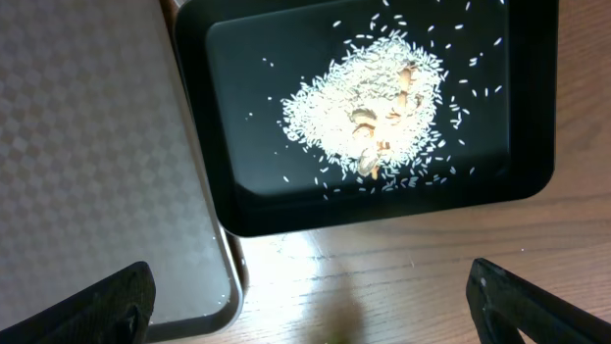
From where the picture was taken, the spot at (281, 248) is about 31.4 centimeters away.
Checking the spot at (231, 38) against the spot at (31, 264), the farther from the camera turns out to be the spot at (31, 264).
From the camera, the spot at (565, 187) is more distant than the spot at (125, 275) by 21.3 centimeters.
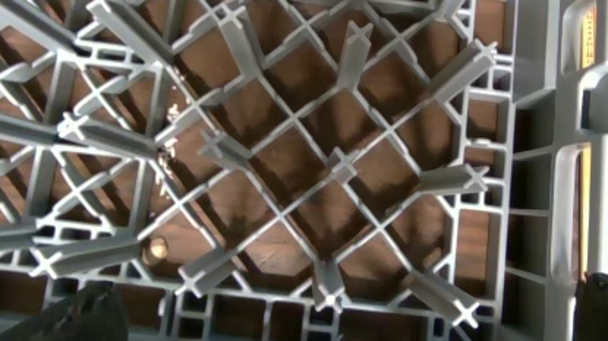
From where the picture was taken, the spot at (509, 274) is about 26.0 centimeters away.
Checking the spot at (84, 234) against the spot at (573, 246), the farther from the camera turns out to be the spot at (84, 234).
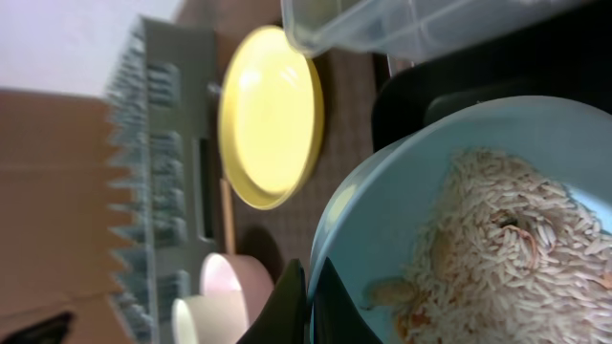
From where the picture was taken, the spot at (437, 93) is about 19.0 centimeters away.
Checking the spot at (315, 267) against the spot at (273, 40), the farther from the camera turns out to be the spot at (273, 40).
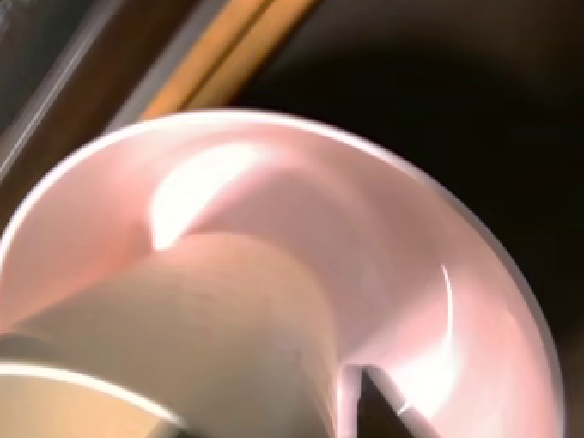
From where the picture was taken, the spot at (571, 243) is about 13.9 centimeters away.
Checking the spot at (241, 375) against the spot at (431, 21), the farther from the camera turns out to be the spot at (431, 21).
